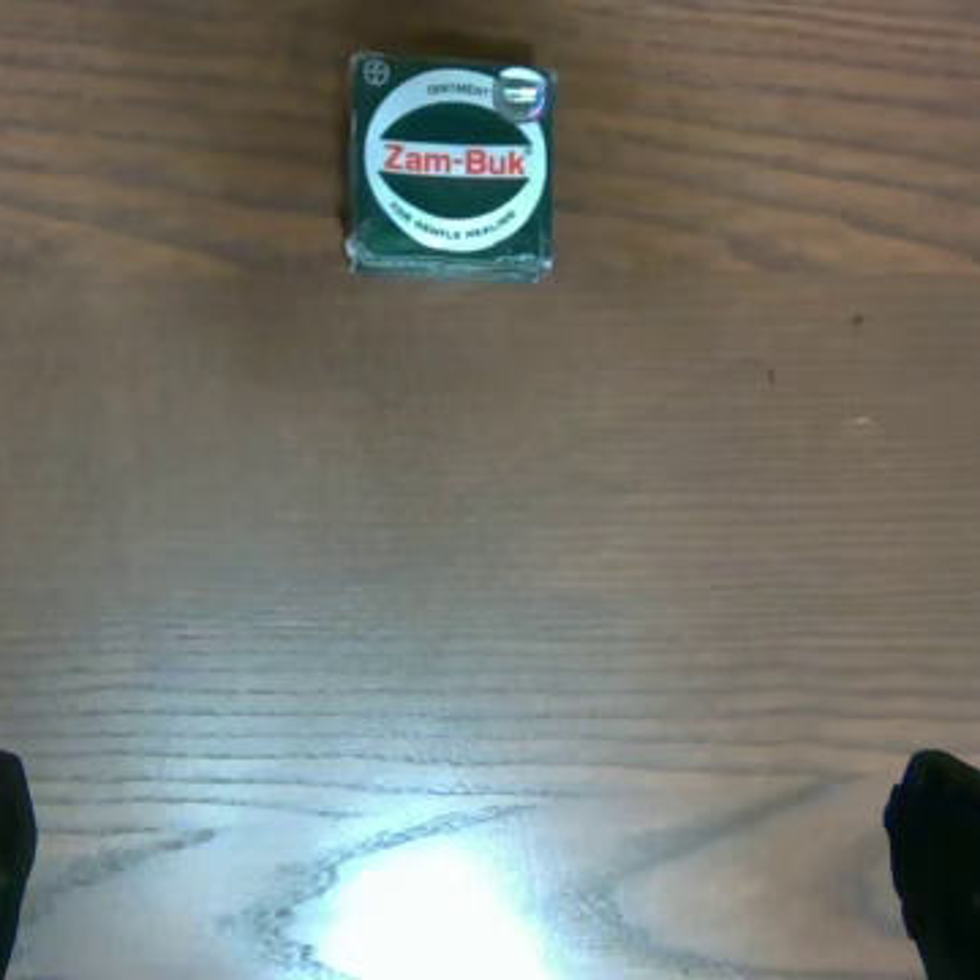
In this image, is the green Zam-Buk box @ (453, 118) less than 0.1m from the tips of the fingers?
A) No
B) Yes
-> A
